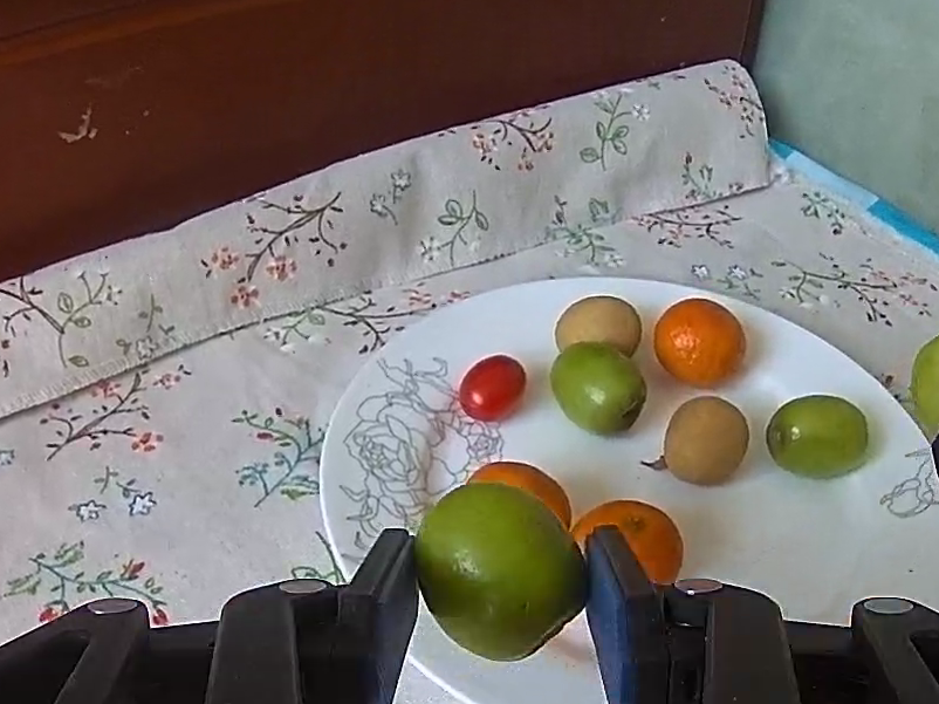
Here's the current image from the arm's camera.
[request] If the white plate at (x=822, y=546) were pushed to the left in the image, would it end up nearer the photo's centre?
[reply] yes
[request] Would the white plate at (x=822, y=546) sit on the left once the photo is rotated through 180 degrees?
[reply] yes
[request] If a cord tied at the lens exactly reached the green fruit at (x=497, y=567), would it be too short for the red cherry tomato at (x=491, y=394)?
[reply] yes
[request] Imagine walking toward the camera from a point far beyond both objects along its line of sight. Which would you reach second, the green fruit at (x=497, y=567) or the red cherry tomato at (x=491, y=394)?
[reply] the green fruit
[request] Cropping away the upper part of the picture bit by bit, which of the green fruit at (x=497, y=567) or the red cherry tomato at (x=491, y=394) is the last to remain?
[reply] the green fruit
